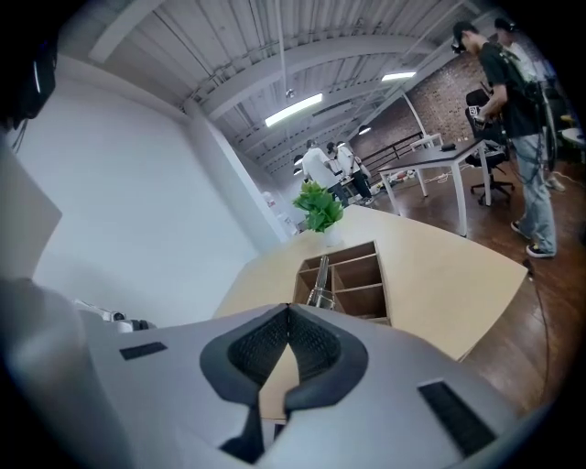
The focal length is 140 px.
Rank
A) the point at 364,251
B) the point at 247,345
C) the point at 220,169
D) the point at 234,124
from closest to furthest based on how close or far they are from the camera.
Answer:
1. the point at 247,345
2. the point at 364,251
3. the point at 220,169
4. the point at 234,124

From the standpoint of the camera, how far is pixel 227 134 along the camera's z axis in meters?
1.796

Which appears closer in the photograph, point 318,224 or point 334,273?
point 334,273

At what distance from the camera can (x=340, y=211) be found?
49.1cm

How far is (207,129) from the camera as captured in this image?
3.410 feet

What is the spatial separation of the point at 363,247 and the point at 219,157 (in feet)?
4.800

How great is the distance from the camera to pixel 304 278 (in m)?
0.323

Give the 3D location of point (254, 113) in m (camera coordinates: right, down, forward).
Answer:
(-0.596, -1.838, 1.653)

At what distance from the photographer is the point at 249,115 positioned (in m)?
1.661

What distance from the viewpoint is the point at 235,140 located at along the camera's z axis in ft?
6.706

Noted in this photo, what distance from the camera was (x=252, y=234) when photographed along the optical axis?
4.745 feet

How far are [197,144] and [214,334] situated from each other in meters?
1.679

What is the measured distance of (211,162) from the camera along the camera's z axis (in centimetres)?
116.4

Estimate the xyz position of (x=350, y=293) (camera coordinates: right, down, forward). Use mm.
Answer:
(95, 99, 214)

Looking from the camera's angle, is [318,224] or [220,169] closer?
[318,224]

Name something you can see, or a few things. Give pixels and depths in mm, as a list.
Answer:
- potted green plant (318,207): 495 mm

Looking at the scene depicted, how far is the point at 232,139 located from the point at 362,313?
108.39 inches

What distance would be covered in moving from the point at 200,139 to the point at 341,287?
168.0 cm
